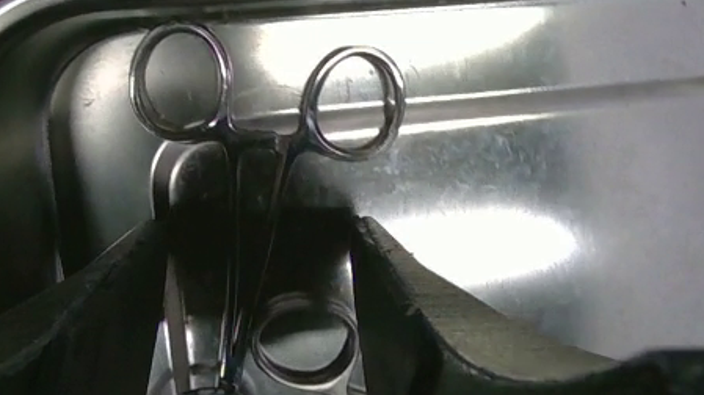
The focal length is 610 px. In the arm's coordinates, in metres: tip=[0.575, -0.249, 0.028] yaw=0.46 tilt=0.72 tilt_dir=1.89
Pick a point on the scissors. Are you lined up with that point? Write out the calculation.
Scissors: pixel (218, 127)
Spot straight below the gripper: (259, 223)
Offset right in the picture ≈ -0.010 m
Offset up in the picture ≈ 0.024 m
Picture right, in the arm's axes = (cos(yaw), sin(yaw)) = (cos(0.46), sin(0.46)) = (0.896, 0.444)
Picture up, in the arm's axes = (-sin(yaw), cos(yaw)) = (-0.444, 0.896)
Move = offset right * picture right + offset up * picture up = -0.010 * (0.896, 0.444) + 0.024 * (-0.444, 0.896) = (-0.020, 0.017) m
New position = tip + move = (0.575, -0.249) + (-0.020, 0.017) = (0.555, -0.232) m
Length of the move = sqrt((-0.020)^2 + 0.017^2) = 0.026 m
Lined up (within 0.02 m)? 0.026 >= 0.02, so no
